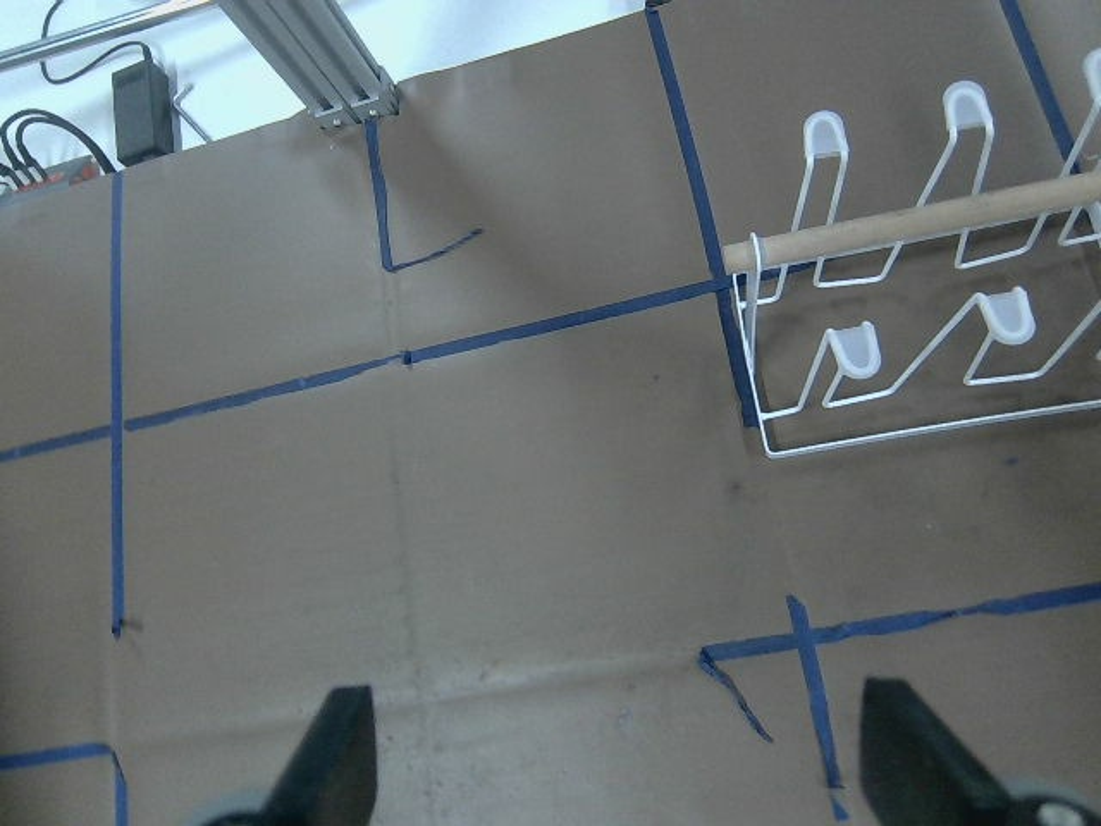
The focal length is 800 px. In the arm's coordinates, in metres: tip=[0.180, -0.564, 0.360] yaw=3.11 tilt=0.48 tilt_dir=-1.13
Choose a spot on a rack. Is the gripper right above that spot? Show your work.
Rack: pixel (759, 262)
Where the gripper would land: (712, 679)
Offset right in the picture ≈ 0.045 m
Offset up in the picture ≈ 0.183 m
Picture right, in the arm's axes = (cos(yaw), sin(yaw)) = (cos(3.11), sin(3.11)) = (-1.000, 0.032)
Picture up, in the arm's axes = (-sin(yaw), cos(yaw)) = (-0.032, -1.000)
Move = offset right × picture right + offset up × picture up = 0.045 × (-1.000, 0.032) + 0.183 × (-0.032, -1.000) = (-0.051, -0.182) m
Target = tip + move = (0.180, -0.564) + (-0.051, -0.182) = (0.129, -0.746) m
Distance to move = √((-0.051)² + (-0.182)²) = 0.189 m
Lined up (within 0.02 m)? 0.189 ≥ 0.02, so no
